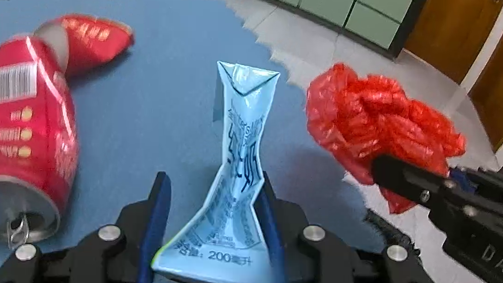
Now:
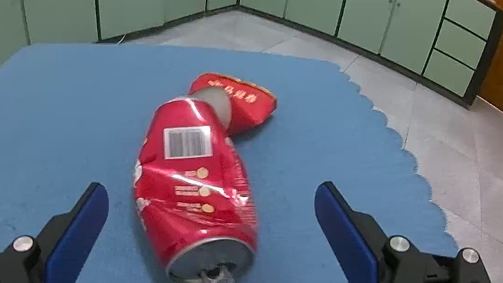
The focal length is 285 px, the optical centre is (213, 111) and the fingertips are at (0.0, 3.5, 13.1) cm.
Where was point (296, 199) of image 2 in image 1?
[132, 137]
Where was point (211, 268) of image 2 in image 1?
[13, 219]
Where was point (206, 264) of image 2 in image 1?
[11, 214]
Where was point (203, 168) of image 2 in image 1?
[28, 109]
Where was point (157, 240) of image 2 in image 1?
out of view
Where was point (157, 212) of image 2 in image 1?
out of view
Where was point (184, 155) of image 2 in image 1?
[10, 96]
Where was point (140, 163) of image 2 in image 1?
out of view
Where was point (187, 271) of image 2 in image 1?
out of view
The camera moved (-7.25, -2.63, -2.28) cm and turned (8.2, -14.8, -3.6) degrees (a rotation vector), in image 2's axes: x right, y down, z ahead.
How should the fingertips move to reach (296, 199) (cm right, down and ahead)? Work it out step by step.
Same point in image 1: (132, 137)
Lens distortion: too large to triangulate
Depth by eye ≈ 21.7 cm
Right of the camera ≈ 6.8 cm
Down from the camera ≈ 7.1 cm
Offset = (right, down, depth) - fingertips = (6.8, 7.1, 21.7) - (0.0, 3.5, 13.1) = (6.8, 3.6, 8.6) cm
Between the fingers? no
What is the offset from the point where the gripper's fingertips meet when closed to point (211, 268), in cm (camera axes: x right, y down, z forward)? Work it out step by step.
Same point in image 1: (13, 219)
Lens distortion: too large to triangulate
Depth by eye ≈ 14.6 cm
Right of the camera ≈ -0.1 cm
Down from the camera ≈ 9.1 cm
Offset = (right, down, depth) - fingertips = (-0.1, 9.1, 14.6) - (0.0, 3.5, 13.1) = (-0.1, 5.6, 1.5) cm
Between the fingers? no
